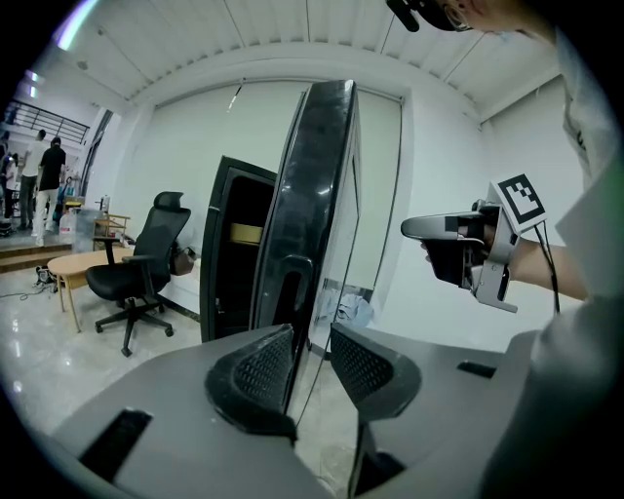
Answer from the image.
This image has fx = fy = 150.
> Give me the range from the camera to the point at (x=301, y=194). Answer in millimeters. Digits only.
70
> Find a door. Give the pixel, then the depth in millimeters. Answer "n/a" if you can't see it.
(x=317, y=196), 70 mm
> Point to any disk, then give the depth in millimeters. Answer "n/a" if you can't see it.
n/a
